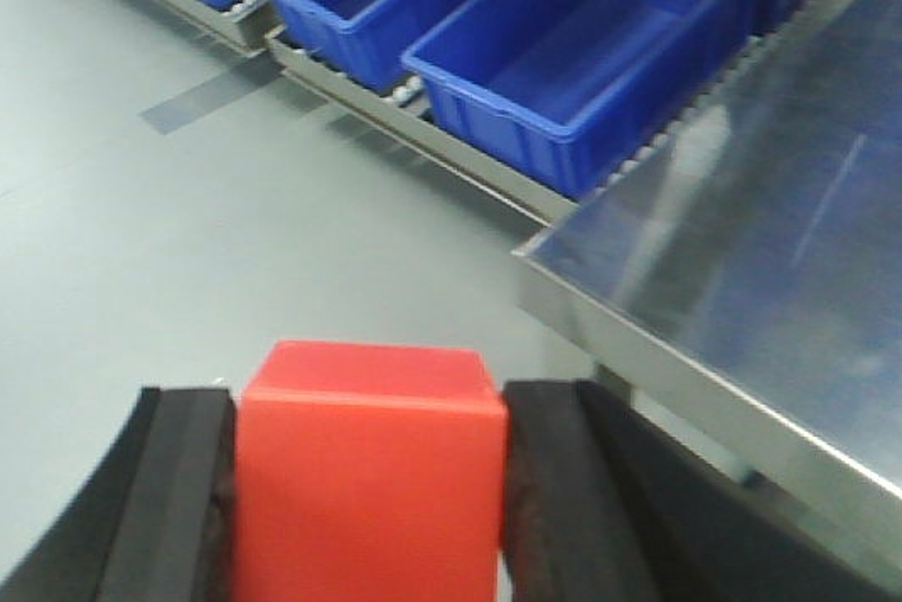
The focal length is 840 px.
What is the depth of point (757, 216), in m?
0.474
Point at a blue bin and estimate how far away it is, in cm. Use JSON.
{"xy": [580, 49], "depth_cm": 141.5}
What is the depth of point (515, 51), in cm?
143.9
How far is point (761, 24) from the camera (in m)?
1.279
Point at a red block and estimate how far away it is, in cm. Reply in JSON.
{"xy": [371, 446], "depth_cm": 10.5}
